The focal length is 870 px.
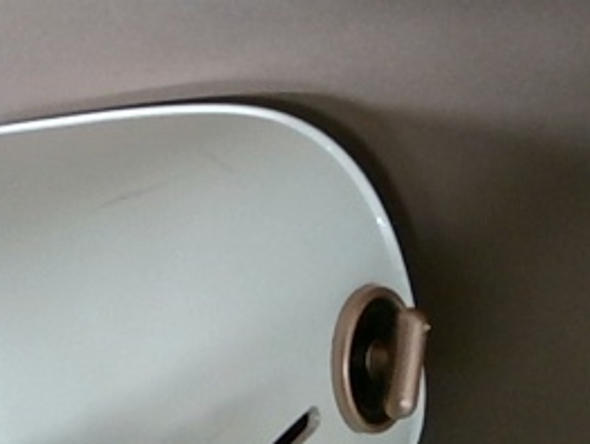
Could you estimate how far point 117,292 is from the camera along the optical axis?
0.18 metres

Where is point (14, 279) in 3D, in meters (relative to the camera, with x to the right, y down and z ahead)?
(-0.055, 0.011, 0.171)

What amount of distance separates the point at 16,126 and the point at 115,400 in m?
0.19

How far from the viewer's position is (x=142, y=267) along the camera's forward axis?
186mm

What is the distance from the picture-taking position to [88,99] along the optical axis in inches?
12.37

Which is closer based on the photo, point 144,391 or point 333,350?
point 144,391

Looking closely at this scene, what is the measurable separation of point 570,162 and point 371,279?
0.06 metres

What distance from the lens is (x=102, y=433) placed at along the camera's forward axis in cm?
15.8

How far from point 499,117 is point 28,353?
0.14m

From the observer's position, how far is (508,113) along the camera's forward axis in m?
0.23

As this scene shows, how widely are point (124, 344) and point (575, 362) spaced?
14.0 cm

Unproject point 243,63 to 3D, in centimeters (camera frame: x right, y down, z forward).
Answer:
(-1.6, -4.9, 27.2)

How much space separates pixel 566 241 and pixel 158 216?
11.2 cm

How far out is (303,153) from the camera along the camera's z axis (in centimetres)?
23.9

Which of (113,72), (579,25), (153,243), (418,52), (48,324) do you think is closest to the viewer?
(48,324)

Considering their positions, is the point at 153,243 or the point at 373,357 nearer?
the point at 153,243

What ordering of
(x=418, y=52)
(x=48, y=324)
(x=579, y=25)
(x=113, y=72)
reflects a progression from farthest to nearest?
(x=113, y=72) > (x=418, y=52) > (x=579, y=25) > (x=48, y=324)

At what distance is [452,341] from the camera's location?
0.27 metres

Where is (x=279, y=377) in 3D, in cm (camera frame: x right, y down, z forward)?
(-0.4, 3.6, 19.9)

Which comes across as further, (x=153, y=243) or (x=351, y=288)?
(x=351, y=288)

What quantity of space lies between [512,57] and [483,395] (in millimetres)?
106

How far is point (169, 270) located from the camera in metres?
0.19

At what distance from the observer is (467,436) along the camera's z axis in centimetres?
27.7
